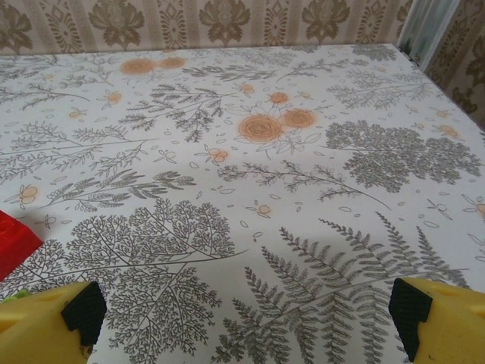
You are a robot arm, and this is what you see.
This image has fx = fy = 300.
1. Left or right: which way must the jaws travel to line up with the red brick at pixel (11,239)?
My answer: left.
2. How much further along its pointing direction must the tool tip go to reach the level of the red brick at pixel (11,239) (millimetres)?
About 74 mm.
